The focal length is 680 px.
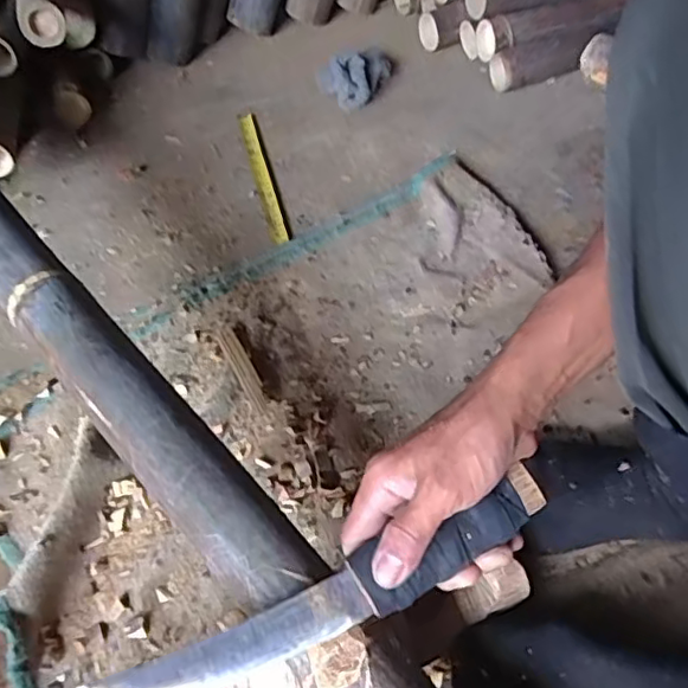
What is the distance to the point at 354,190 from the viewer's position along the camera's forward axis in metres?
0.896

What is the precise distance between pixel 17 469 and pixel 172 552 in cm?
18.6

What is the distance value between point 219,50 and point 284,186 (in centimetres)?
35.5

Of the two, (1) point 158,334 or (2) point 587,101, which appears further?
(2) point 587,101

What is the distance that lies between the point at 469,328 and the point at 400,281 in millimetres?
108

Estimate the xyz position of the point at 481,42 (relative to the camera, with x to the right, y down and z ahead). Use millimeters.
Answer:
(199, -436, 997)

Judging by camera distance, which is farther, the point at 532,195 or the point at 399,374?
the point at 532,195

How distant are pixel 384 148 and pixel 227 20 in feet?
1.341

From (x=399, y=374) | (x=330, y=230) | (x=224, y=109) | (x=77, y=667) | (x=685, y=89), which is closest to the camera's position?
(x=685, y=89)

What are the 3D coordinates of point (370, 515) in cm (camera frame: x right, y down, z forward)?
(1.6, 10.8, 42.3)

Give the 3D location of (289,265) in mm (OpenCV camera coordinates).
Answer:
(-63, -90, 797)

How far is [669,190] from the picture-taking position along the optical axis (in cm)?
28.1

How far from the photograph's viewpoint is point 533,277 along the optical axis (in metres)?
0.726

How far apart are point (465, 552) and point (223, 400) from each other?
33.4 cm

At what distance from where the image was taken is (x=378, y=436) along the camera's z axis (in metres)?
0.637

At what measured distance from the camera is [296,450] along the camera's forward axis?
0.629 metres

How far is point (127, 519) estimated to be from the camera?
23.62 inches

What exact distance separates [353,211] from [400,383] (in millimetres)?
271

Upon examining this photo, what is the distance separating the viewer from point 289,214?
87.3 cm

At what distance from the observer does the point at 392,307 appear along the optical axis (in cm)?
73.7

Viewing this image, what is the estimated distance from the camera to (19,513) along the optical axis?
2.013 feet

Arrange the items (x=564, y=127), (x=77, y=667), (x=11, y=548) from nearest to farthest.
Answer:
(x=77, y=667)
(x=11, y=548)
(x=564, y=127)

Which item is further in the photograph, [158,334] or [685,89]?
[158,334]
